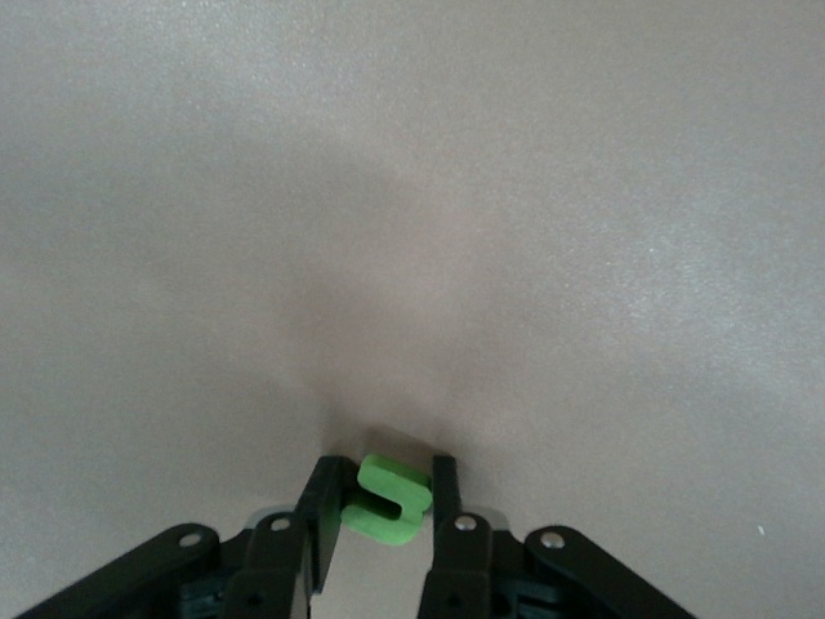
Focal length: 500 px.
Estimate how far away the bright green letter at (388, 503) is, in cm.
15.6
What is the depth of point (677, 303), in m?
0.143
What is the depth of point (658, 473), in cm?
15.2
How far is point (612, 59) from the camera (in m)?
0.133
